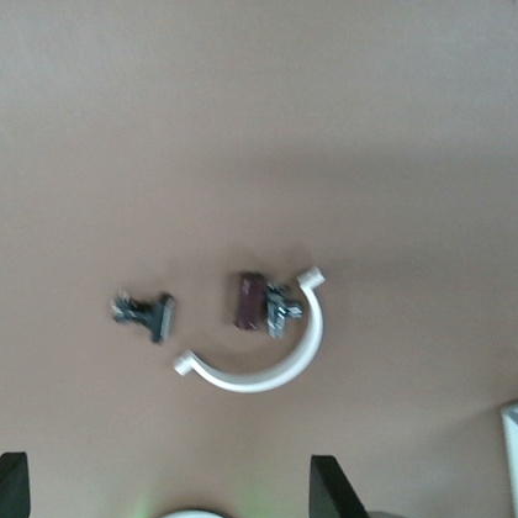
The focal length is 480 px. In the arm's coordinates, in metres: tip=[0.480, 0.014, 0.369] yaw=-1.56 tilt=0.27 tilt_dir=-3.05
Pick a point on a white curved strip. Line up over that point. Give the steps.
White curved strip: pixel (262, 381)
Going straight down, the gripper lands at: (180, 238)
Offset right in the image ≈ 0.091 m
Offset up in the image ≈ -0.174 m
Image right, in the arm's axes = (cos(yaw), sin(yaw)) = (cos(-1.56), sin(-1.56)) = (0.011, -1.000)
Image up, in the arm's axes = (-sin(yaw), cos(yaw)) = (1.000, 0.011)
Move = offset right × image right + offset up × image up = 0.091 × (0.011, -1.000) + (-0.174) × (1.000, 0.011) = (-0.173, -0.093) m
Target = tip + move = (0.480, 0.014) + (-0.173, -0.093) = (0.307, -0.079) m
Length of the move = √((-0.173)² + (-0.093)²) = 0.196 m
Already lined up (within 0.02 m)? 0.196 ≥ 0.02, so no
